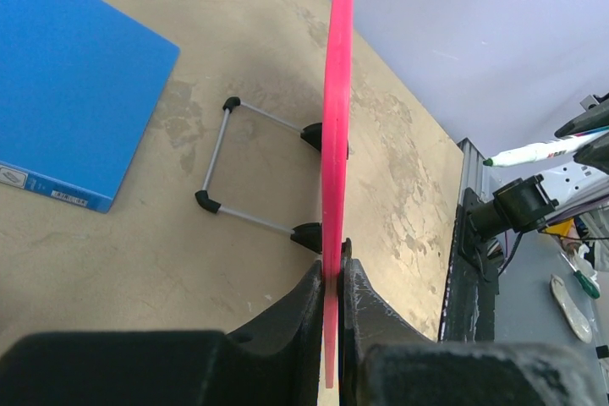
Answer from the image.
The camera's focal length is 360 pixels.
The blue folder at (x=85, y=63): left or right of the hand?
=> left
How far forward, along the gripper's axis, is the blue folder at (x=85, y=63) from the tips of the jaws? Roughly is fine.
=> 22 cm
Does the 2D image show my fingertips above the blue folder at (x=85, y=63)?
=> no
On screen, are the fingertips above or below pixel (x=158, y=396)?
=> above
